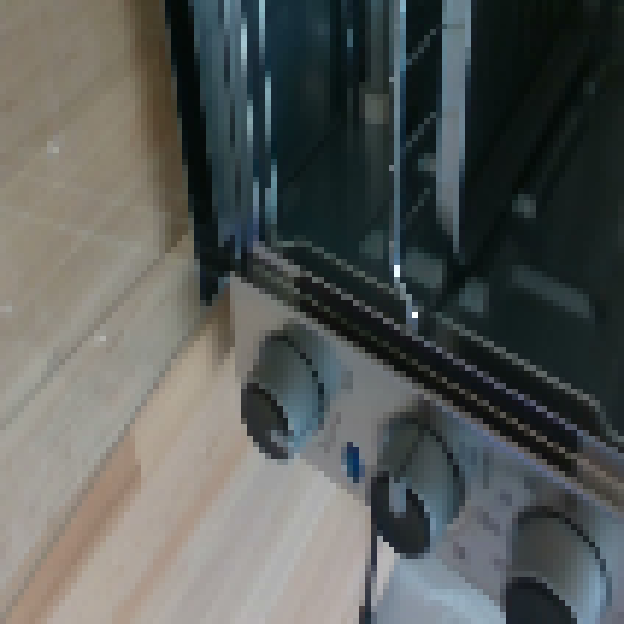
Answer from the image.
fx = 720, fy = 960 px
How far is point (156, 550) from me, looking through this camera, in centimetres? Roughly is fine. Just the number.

37

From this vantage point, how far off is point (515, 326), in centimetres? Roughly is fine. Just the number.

27

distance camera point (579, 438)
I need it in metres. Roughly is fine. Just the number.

0.25

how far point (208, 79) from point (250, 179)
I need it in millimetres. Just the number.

40

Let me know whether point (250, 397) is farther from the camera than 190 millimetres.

yep

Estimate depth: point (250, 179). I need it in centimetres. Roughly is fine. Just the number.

30

